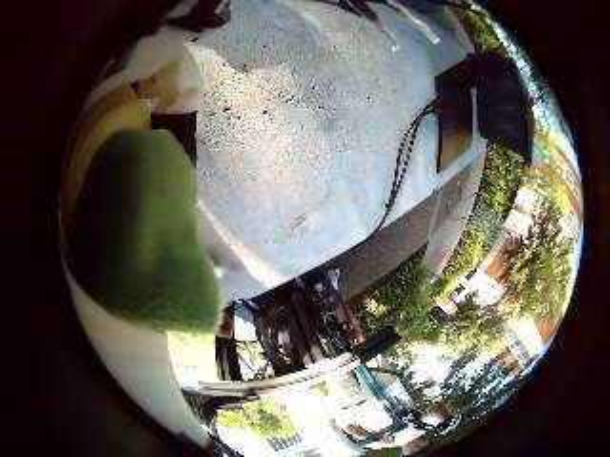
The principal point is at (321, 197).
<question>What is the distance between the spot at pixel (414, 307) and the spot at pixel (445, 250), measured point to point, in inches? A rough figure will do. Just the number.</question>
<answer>88</answer>
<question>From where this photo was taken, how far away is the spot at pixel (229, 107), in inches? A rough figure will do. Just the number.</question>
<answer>4</answer>
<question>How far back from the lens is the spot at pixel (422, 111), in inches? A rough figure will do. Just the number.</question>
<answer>8</answer>
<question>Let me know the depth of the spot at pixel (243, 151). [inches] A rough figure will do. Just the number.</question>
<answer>6</answer>
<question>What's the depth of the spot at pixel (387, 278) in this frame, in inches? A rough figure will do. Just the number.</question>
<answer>69</answer>
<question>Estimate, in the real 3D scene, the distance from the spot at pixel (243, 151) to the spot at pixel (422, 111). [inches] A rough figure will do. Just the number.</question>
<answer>13</answer>
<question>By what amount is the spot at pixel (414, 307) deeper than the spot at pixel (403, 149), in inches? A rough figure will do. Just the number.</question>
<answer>47</answer>
